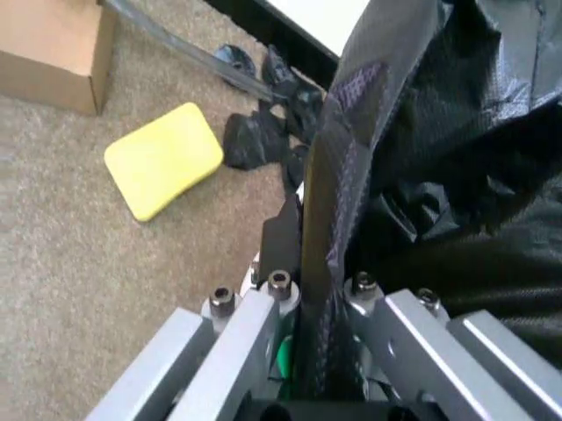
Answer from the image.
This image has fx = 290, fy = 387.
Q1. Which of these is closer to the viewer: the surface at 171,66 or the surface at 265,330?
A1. the surface at 265,330

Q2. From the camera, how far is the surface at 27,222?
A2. Approximately 26.2cm.

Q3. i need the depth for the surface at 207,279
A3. 32.2cm.

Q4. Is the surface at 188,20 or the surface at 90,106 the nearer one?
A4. The surface at 90,106, I think.

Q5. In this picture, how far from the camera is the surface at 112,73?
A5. It's roughly 33.6cm from the lens.

